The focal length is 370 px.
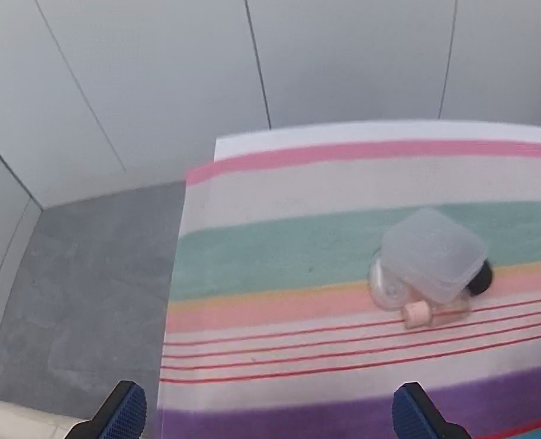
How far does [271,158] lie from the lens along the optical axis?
0.443 m

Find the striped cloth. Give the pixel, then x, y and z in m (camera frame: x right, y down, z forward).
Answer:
(329, 423), at (0.046, 0.154, 0.243)

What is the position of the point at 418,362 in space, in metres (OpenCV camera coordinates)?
(0.123, 0.113, 0.264)

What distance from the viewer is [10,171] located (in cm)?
101.6

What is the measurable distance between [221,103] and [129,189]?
1.475ft

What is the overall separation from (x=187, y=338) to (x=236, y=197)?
0.554 feet

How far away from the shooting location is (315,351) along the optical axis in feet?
0.929

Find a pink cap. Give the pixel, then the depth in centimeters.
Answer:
(418, 314), 27.3 centimeters

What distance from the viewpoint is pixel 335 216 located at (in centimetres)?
37.2

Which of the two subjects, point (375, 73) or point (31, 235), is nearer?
point (375, 73)

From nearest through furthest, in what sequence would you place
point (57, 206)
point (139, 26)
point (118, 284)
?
point (139, 26), point (118, 284), point (57, 206)

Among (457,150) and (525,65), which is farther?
(525,65)

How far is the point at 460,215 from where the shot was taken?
0.354 m

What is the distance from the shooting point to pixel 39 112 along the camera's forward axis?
865 millimetres

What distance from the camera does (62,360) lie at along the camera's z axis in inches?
30.68

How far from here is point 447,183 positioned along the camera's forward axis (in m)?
0.385

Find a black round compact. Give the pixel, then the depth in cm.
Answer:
[481,280], 29.4 cm

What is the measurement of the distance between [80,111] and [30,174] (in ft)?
1.172

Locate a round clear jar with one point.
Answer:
[385,283]

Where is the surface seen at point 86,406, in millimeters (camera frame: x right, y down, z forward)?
(-442, 420, 694)

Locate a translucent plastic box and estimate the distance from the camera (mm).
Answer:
[434,253], 282 mm

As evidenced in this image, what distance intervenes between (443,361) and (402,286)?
0.073m
